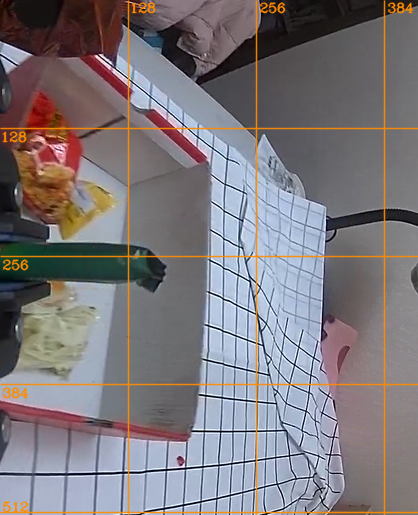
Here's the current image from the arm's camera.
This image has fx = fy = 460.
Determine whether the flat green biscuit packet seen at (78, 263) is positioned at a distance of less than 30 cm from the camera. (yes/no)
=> Yes.
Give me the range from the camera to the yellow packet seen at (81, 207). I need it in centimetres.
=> 40.9
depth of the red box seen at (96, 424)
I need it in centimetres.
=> 28.2
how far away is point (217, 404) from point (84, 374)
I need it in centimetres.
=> 24.6
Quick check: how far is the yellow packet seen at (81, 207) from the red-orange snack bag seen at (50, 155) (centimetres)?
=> 7.9
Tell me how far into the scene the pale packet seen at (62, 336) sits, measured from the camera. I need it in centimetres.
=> 33.5
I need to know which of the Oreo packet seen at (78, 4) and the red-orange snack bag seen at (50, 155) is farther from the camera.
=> red-orange snack bag
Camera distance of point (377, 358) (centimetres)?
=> 98.6
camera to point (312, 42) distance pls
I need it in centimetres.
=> 125.0
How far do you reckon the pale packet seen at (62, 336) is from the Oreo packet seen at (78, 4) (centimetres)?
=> 24.5
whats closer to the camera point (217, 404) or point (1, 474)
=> point (1, 474)
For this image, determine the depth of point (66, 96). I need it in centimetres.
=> 37.5
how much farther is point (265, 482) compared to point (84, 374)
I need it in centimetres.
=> 26.8
